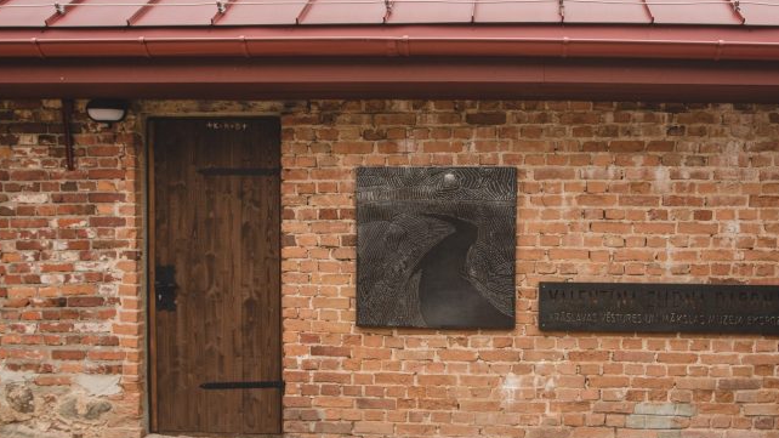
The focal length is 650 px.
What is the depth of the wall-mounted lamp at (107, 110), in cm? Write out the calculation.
Edge pixels: (85, 109), (128, 111)
Physical size: about 25.7 cm
Apparent size = sqrt((128 - 85)^2 + (111 - 109)^2) = 43 px
Depth = focal length * physical size / apparent size = 650 * 25.7 / 43 = 388.5 cm
